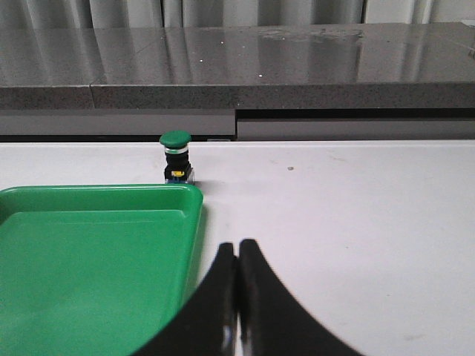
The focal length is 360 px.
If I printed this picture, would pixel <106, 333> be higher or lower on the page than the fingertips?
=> lower
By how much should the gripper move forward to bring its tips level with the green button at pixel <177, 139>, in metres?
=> 0.324 m
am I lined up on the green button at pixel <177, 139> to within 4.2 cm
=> no
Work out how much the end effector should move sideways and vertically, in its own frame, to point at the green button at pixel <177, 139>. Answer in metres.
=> left 0.075 m, then down 0.048 m
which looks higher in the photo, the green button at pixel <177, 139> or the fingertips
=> the green button at pixel <177, 139>
